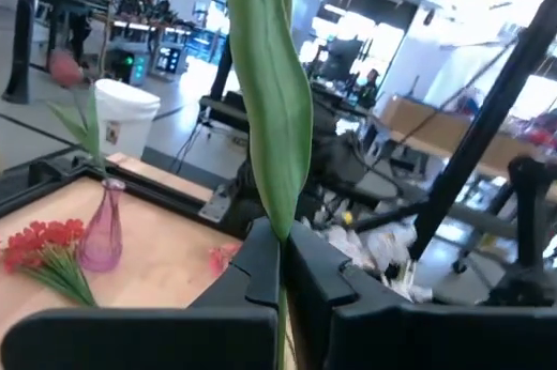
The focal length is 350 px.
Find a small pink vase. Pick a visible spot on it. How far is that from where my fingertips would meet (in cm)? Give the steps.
Where the fingertips would meet: pixel (278, 241), depth ≈ 11.0 cm
Small pink vase: pixel (99, 248), depth ≈ 55.3 cm
Ahead = object depth - fingertip depth = 55.3 - 11.0 = 44.3 cm
Right of the fingertips ≈ -24.5 cm
Down from the fingertips ≈ 8.9 cm
Distance = √(ahead² + right² + down²) = √(44.3² + (-24.5)² + 8.9²) = 51.4 cm
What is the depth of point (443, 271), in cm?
297.5
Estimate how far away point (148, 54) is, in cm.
490.7
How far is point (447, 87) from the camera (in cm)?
426.7
